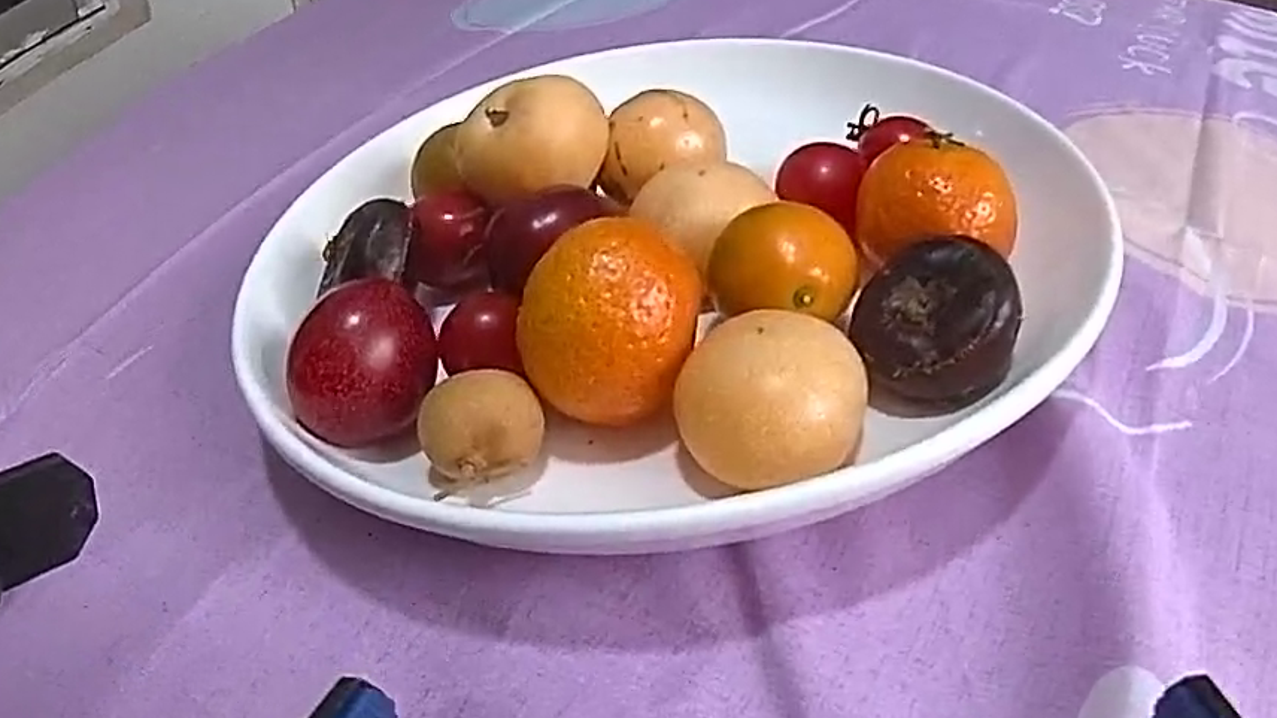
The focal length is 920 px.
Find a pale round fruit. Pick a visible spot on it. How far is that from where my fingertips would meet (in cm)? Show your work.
Where the fingertips would meet: at (781, 684), depth ≈ 12.9 cm
Pale round fruit: at (773, 396), depth ≈ 19.1 cm
Ahead = object depth − fingertip depth = 19.1 − 12.9 = 6.2 cm
Right of the fingertips ≈ -0.1 cm
Down from the fingertips ≈ -4.4 cm
Distance = √(ahead² + right² + down²) = √(6.2² + (-0.1)² + (-4.4)²) = 7.6 cm
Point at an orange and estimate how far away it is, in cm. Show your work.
Location: (616, 294)
Opposite edges: (564, 413), (650, 224)
Apparent size = √((650 − 564)² + (413 − 224)²) = 208 px
Real size ≈ 4.8 cm
Depth = focal length × real size ÷ apparent size = 920 × 4.8 ÷ 208 = 21.2 cm
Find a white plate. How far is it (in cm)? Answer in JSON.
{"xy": [582, 517], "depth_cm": 16.5}
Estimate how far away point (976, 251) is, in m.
0.20
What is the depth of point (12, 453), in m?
0.25
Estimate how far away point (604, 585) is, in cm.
20.3
